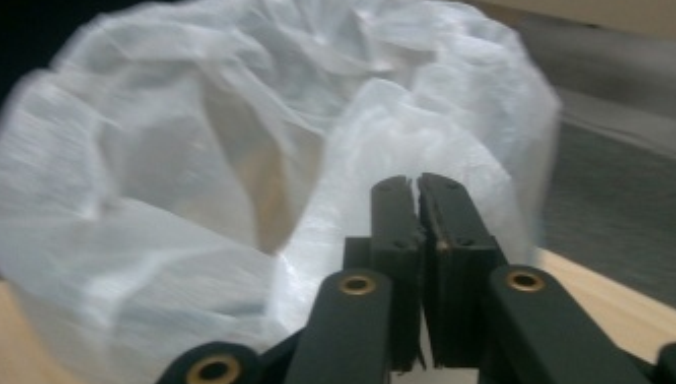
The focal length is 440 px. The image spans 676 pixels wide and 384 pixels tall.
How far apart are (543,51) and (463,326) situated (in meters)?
2.006

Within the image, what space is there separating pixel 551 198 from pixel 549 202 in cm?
1.7

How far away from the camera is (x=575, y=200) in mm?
1222

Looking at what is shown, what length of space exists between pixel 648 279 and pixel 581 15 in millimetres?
811

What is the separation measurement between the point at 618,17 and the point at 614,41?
0.670 metres

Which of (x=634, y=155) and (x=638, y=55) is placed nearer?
(x=634, y=155)

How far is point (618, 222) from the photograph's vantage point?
3.761 feet

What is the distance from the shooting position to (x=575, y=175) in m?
1.287

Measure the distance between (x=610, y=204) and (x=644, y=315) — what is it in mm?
1004

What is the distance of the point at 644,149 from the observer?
1324 millimetres

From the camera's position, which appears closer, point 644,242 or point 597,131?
point 644,242

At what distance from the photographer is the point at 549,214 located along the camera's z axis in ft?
3.943

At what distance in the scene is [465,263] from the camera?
75 millimetres

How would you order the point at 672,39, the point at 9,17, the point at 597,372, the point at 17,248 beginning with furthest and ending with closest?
the point at 672,39 > the point at 9,17 > the point at 17,248 > the point at 597,372

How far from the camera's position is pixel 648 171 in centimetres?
125.5

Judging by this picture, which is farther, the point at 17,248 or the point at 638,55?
the point at 638,55

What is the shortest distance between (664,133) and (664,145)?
2.66 inches

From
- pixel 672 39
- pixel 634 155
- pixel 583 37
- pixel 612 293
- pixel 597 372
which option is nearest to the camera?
pixel 597 372

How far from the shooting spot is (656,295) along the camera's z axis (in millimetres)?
993

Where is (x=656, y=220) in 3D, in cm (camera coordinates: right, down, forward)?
(87.0, 7.8, 113.5)

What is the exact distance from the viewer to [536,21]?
1966 millimetres

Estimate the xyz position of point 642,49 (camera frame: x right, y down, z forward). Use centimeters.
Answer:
(127.0, -59.3, 171.7)

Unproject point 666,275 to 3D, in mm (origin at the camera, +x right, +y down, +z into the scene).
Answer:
(809, 206, 1023)
